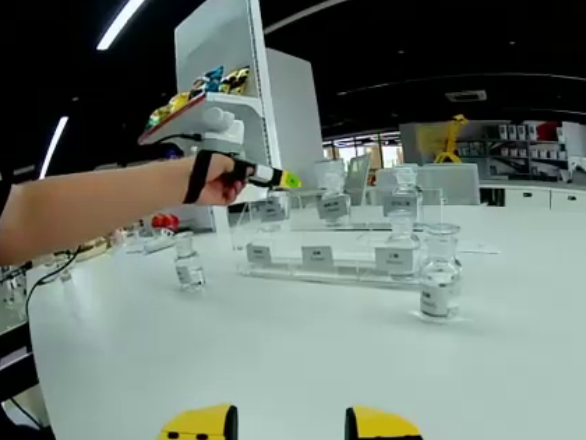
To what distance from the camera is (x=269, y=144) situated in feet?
4.175

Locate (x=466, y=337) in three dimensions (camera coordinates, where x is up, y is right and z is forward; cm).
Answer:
(-10.0, 15.8, 21.5)

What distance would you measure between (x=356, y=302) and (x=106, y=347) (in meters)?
0.312

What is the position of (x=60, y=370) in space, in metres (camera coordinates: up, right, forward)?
(-0.159, -0.272, 0.225)

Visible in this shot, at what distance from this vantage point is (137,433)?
0.482ft

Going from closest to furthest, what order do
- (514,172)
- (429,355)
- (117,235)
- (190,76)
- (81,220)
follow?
1. (429,355)
2. (81,220)
3. (117,235)
4. (190,76)
5. (514,172)

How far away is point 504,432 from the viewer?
0.106 metres

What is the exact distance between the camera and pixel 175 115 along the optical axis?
116.6 centimetres

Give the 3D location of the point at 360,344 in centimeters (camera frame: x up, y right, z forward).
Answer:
(-11.0, 6.2, 24.2)

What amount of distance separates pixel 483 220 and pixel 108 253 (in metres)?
1.355

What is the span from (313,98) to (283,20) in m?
1.202

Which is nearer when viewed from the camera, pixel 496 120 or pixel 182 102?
pixel 182 102

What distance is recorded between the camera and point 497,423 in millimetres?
114

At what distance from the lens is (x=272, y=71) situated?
3110 mm

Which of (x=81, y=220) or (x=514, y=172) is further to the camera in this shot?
(x=514, y=172)

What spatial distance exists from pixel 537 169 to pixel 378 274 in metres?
5.695

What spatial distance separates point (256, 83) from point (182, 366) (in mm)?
1258

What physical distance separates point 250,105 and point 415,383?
1223 mm

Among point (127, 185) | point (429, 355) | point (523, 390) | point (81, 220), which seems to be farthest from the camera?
point (127, 185)

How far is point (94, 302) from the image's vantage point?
0.457 metres

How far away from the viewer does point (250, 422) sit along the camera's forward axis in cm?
16.1

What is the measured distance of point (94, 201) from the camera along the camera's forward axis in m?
0.311

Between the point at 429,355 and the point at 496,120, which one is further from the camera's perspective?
the point at 496,120
